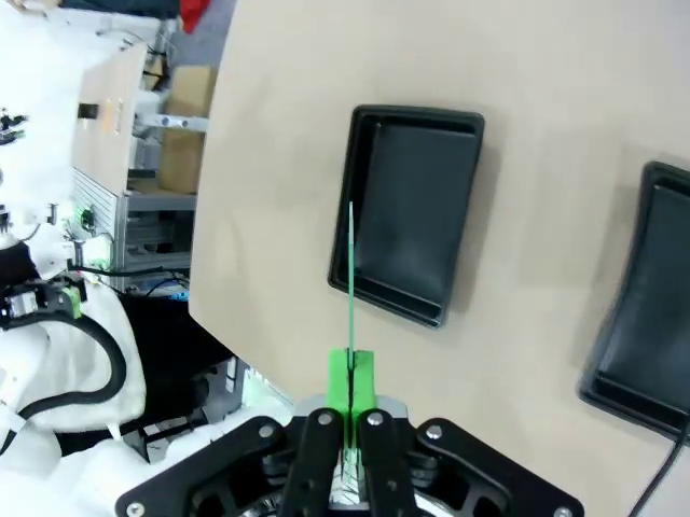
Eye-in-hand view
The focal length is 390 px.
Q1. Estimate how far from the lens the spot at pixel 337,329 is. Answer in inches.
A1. Roughly 17.5 inches.

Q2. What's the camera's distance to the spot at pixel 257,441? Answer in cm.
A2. It's about 9.6 centimetres away.

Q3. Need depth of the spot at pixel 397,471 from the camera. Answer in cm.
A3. 8.4 centimetres.

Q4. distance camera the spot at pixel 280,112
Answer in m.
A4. It's 0.473 metres away.

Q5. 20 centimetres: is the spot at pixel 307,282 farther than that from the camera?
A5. Yes

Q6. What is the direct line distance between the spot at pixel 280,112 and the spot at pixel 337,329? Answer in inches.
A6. That's roughly 11.3 inches.

